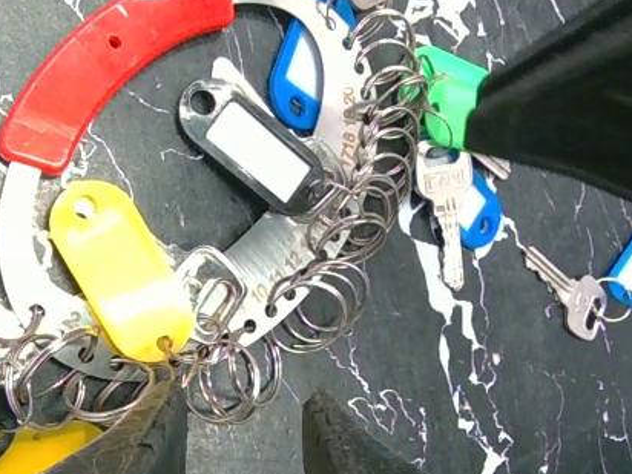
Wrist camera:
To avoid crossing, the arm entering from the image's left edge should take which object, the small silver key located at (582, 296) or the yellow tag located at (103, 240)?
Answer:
the yellow tag
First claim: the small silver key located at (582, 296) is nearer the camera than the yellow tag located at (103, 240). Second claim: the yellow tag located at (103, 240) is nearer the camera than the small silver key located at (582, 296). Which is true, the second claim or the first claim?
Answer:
the second claim
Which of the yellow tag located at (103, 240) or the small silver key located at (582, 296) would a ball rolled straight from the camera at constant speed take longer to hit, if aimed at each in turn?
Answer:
the small silver key
